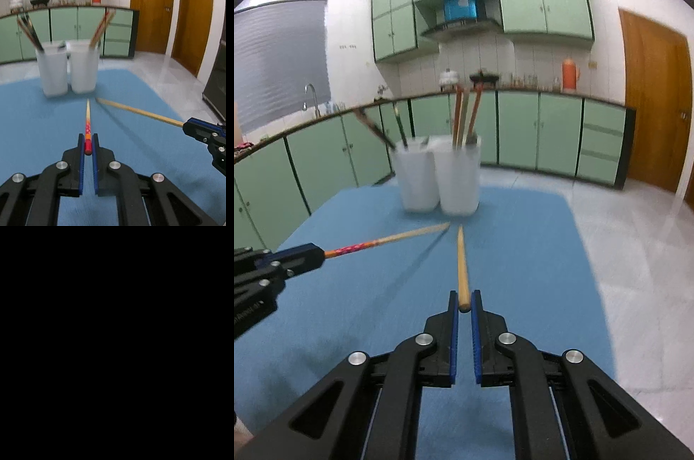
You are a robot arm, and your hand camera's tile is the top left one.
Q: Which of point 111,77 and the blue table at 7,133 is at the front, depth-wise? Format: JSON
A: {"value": "blue table at 7,133"}
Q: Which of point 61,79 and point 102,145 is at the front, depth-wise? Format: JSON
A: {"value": "point 102,145"}
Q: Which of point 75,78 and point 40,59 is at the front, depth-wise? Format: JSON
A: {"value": "point 40,59"}
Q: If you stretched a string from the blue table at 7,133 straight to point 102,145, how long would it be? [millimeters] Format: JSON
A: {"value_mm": 199}
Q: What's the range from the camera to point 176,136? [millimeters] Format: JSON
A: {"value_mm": 292}
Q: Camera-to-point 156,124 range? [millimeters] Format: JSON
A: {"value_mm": 312}
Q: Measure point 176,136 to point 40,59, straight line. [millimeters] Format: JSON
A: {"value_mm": 345}
